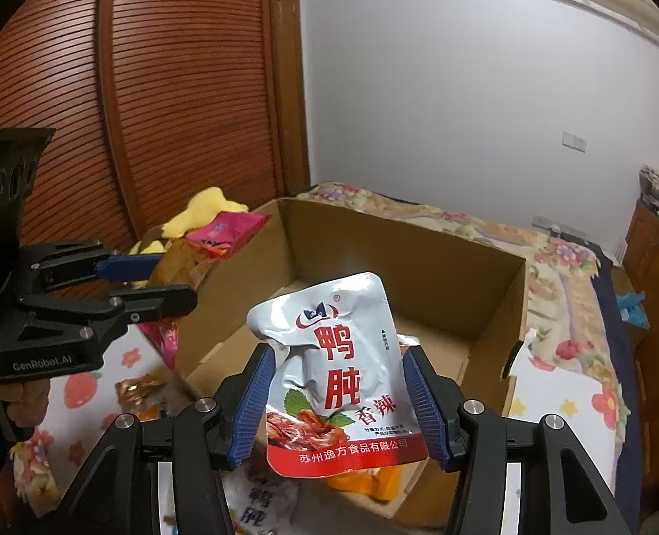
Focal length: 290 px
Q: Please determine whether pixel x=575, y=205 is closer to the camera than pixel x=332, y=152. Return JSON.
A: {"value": true}
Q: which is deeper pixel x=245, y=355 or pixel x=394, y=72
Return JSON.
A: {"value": "pixel x=394, y=72"}
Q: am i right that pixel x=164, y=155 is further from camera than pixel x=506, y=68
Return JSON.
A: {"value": false}
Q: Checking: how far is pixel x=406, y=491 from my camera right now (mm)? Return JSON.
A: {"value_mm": 175}
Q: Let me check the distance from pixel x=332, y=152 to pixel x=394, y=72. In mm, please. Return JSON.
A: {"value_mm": 808}
